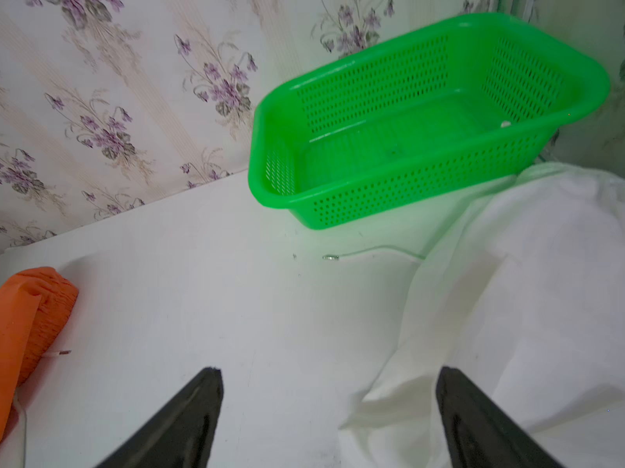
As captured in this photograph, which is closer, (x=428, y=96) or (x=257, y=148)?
(x=257, y=148)

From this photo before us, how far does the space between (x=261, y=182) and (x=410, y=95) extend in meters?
0.298

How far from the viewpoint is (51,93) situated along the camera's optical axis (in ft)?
1.379

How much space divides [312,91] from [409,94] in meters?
0.160

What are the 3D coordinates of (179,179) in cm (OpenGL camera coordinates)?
(-26.6, 10.3, -53.8)

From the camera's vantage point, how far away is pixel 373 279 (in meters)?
0.298

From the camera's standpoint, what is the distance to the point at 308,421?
243 mm

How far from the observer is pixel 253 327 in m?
0.311

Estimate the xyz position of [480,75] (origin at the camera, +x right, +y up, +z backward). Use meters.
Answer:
(0.253, 0.224, -0.383)

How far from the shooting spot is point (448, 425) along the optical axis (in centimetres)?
8.7

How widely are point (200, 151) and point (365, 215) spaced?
34.3cm

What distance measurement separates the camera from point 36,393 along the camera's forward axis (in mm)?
356

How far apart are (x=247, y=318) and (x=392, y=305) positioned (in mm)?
172

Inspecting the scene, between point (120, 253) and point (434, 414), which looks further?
point (120, 253)

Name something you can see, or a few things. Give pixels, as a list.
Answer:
- white shorts (556,291)

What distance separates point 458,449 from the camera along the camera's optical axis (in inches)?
3.18

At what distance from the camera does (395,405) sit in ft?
0.754

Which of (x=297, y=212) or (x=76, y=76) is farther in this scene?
(x=76, y=76)
